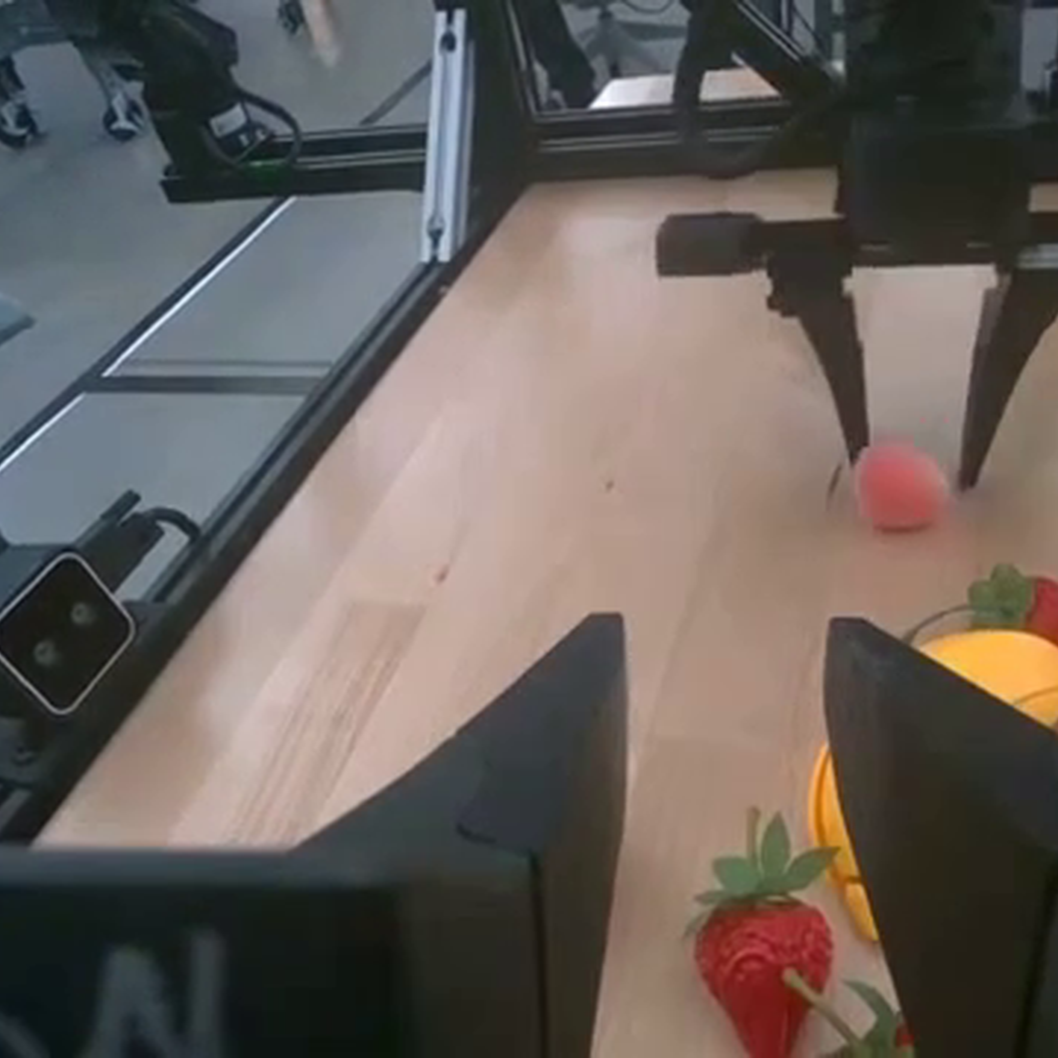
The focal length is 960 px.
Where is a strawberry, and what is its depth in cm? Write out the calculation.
Location: (765, 938)
Endpoints: (700, 905), (829, 969)
Apparent size = √((829 − 700)² + (969 − 905)²) = 144 px
Real size ≈ 3.4 cm
Depth = focal length × real size / apparent size = 960 × 3.4 / 144 = 22.7 cm
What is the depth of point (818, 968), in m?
0.217
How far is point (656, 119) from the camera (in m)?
0.630
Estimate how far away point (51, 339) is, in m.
2.580
